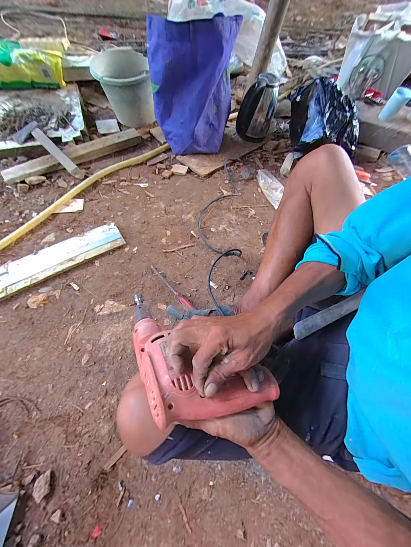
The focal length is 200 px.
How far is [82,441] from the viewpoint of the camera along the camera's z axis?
432 mm

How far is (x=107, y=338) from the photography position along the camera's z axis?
51.3 centimetres

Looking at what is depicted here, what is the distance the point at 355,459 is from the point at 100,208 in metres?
0.902

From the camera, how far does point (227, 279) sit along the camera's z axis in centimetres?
59.3

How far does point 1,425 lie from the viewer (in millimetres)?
444

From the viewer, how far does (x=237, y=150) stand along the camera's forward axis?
0.972 metres

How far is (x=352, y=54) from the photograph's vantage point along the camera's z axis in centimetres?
115.5

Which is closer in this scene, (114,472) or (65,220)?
(114,472)

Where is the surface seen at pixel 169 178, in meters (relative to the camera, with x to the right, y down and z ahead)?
(-0.146, -0.385, 0.819)

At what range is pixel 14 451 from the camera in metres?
0.426

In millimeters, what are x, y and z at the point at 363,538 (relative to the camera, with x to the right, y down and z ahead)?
(167, 281, 213)

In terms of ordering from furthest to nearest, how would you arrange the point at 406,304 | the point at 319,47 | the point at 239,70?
the point at 319,47 → the point at 239,70 → the point at 406,304

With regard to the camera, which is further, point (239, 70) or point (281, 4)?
point (239, 70)

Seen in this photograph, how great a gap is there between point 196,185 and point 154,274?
0.424 meters

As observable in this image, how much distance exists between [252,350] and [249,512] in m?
0.402

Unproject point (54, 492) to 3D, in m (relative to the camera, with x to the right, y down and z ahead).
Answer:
(-0.299, 0.433, 0.398)

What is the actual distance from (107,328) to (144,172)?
25.45 inches

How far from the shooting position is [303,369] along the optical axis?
36.5cm

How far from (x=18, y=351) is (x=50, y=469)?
0.890 ft

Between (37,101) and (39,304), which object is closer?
(39,304)

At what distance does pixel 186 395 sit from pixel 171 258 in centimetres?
43.4

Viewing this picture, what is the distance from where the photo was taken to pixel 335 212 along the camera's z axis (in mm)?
457

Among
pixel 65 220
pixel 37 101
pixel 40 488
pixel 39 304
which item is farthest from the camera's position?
pixel 37 101
